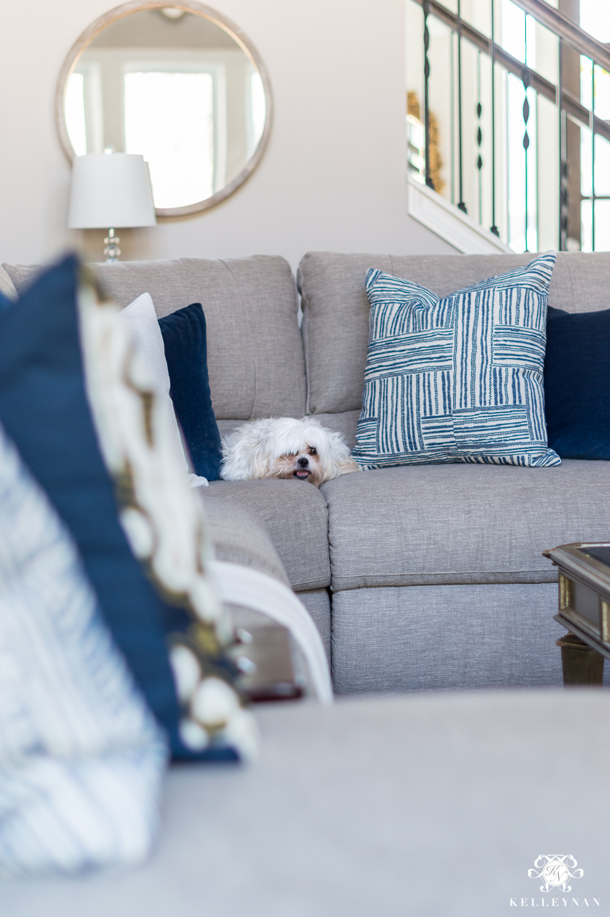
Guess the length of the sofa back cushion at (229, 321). ~0.82m
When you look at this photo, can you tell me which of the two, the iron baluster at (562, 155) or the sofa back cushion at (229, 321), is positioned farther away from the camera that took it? The iron baluster
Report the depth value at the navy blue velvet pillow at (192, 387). ~2.87m
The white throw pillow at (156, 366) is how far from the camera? ~2.74m
